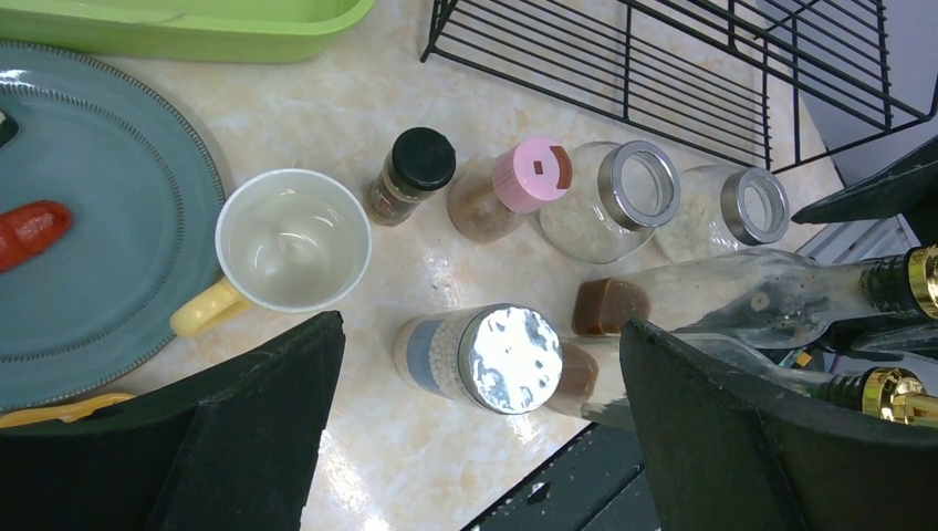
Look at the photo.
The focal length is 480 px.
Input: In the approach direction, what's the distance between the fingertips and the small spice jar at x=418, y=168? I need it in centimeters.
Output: It's 15 centimeters.
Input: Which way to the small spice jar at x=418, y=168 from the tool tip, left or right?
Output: Left for the small spice jar at x=418, y=168.
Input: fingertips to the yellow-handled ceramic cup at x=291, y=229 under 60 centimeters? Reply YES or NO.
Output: YES.
